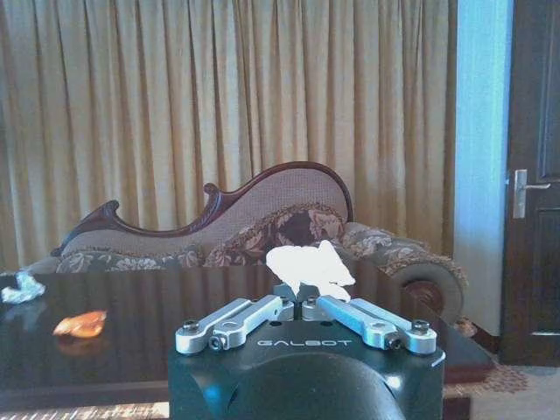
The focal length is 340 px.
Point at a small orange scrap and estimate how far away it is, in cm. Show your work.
Position in the image: (86, 325)
Edges: (58, 324), (103, 324)
Size in pixels = 103 - 58 = 45 px
Physical size ≈ 6.1 cm
Depth = focal length × physical size / size in pixels = 340 × 6.1 / 45 = 46.1 cm
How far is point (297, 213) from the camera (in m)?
1.702
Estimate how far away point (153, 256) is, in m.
1.770
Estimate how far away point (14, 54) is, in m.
2.264
